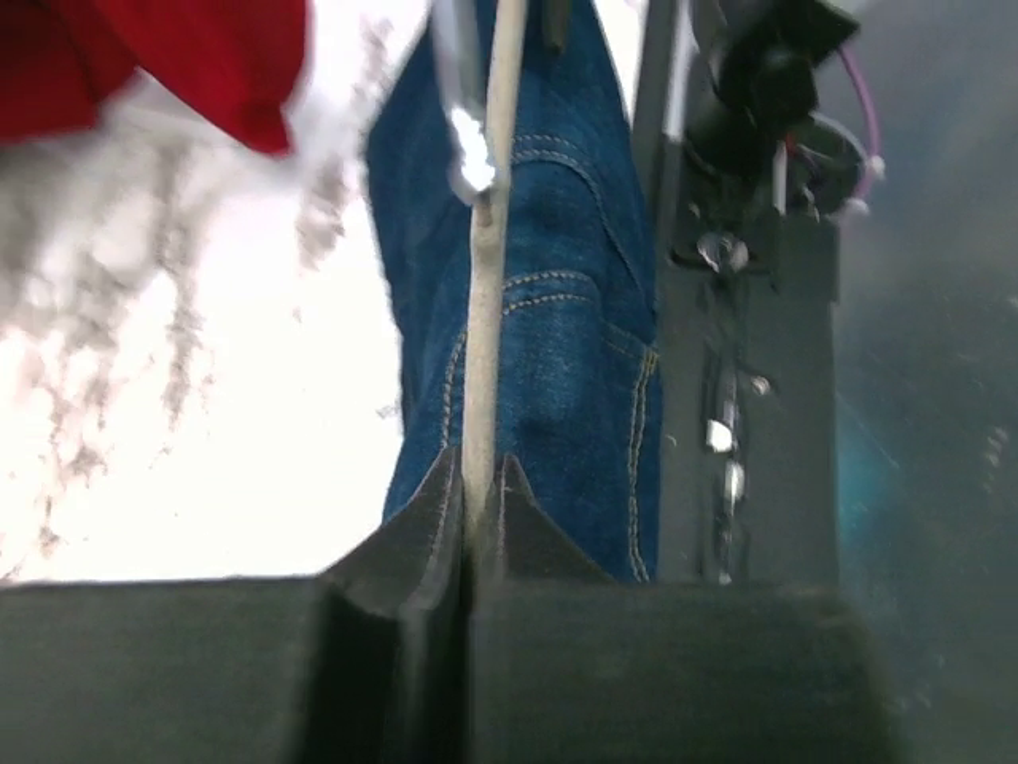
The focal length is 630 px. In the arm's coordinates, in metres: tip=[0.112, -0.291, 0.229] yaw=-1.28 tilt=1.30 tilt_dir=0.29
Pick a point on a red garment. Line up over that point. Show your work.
Red garment: pixel (228, 56)
Spot straight below the gripper: (486, 468)
Offset right in the image ≈ -0.137 m
Offset up in the image ≈ 0.237 m
Image right, in the arm's axes = (cos(yaw), sin(yaw)) = (cos(-1.28), sin(-1.28)) = (0.287, -0.958)
Image up, in the arm's axes = (-sin(yaw), cos(yaw)) = (0.958, 0.287)
Move = offset right · image right + offset up · image up = -0.137 · (0.287, -0.958) + 0.237 · (0.958, 0.287) = (0.188, 0.199) m
New position = tip + move = (0.112, -0.291) + (0.188, 0.199) = (0.300, -0.092) m
Distance to move = √(0.188² + 0.199²) = 0.274 m
Lined up to begin with (within 0.02 m)? 0.274 ≥ 0.02, so no
